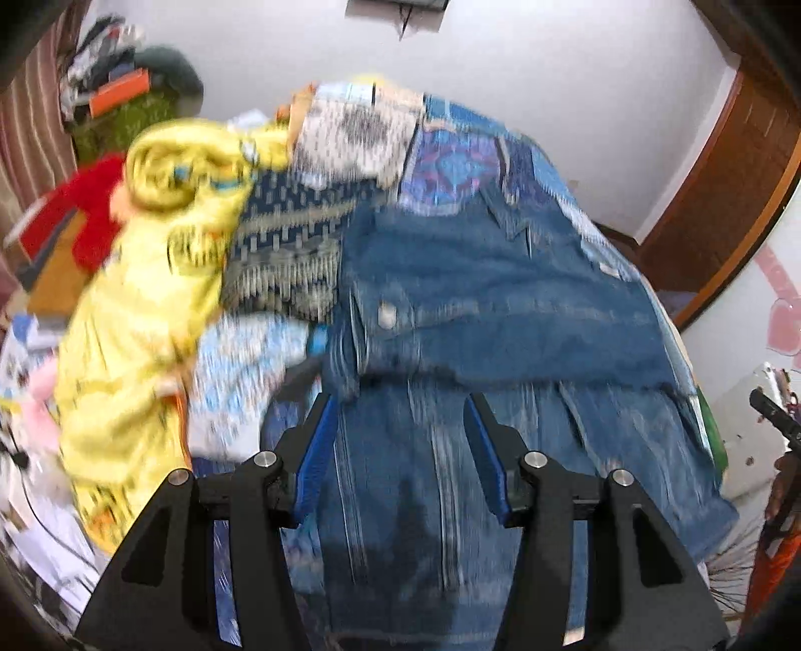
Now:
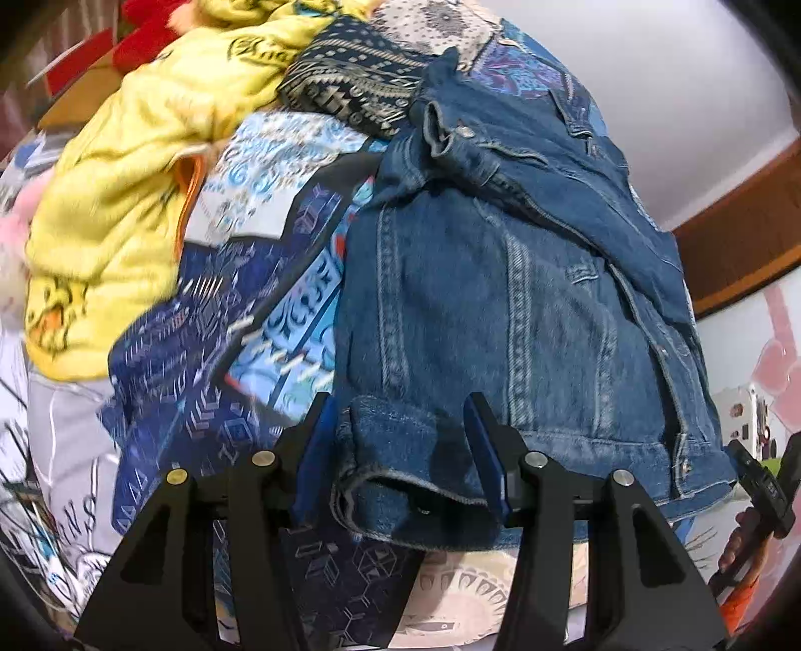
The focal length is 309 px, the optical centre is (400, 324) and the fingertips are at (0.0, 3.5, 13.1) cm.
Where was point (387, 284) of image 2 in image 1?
[345, 487]
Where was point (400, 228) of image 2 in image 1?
[349, 434]
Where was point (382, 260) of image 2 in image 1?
[339, 467]
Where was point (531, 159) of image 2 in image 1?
[458, 318]
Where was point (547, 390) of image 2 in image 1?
[477, 553]
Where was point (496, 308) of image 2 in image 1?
[430, 500]
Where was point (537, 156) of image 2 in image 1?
[465, 310]
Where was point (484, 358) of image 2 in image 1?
[423, 543]
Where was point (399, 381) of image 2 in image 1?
[362, 571]
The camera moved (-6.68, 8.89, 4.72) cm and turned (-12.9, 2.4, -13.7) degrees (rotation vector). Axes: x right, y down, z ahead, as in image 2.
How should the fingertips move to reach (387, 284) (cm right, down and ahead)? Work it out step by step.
Match in image 1: (345, 487)
Lens distortion: too large to triangulate
Depth by eye: about 18.3 cm
Right of the camera = (x - centre x) * depth / focal length = (387 - 400) * 18.3 / 309 = -0.8 cm
Down from the camera = (y - centre y) * depth / focal length = (284 - 324) * 18.3 / 309 = -2.4 cm
Offset = (right, down, depth) - fingertips = (-0.8, -2.4, 18.3) - (0.0, 3.5, 13.1) = (-0.8, -5.9, 5.2) cm
Between the fingers? no
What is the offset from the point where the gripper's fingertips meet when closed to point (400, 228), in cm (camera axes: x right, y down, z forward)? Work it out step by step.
Match in image 1: (349, 434)
Lens distortion: too large to triangulate
Depth by eye: about 20.2 cm
Right of the camera: about 0.0 cm
Down from the camera: about -6.5 cm
Offset = (right, down, depth) - fingertips = (0.0, -6.5, 20.2) - (0.0, 3.5, 13.1) = (0.0, -10.0, 7.1) cm
Between the fingers? no
